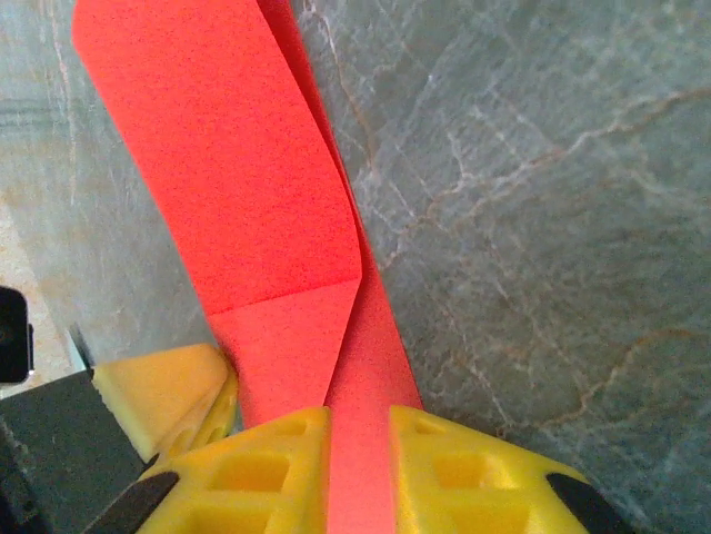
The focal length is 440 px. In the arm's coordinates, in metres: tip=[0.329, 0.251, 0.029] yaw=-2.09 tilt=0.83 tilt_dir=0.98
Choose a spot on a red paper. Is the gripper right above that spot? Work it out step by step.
Red paper: pixel (206, 86)
Spot straight below the gripper: (395, 404)
Gap right in the picture ~ -0.066 m
Gap up in the picture ~ 0.068 m
Picture right, in the arm's axes = (cos(yaw), sin(yaw)) = (cos(-2.09), sin(-2.09)) = (-0.496, -0.868)
Picture up, in the arm's axes = (-sin(yaw), cos(yaw)) = (0.868, -0.496)
Move = gap right * picture right + gap up * picture up = -0.066 * (-0.496, -0.868) + 0.068 * (0.868, -0.496) = (0.092, 0.024) m
Target = tip + move = (0.329, 0.251) + (0.092, 0.024) = (0.421, 0.275) m
Length of the move = sqrt(0.092**2 + 0.024**2) = 0.095 m
Lined up (within 0.02 m)? 0.095 >= 0.02, so no
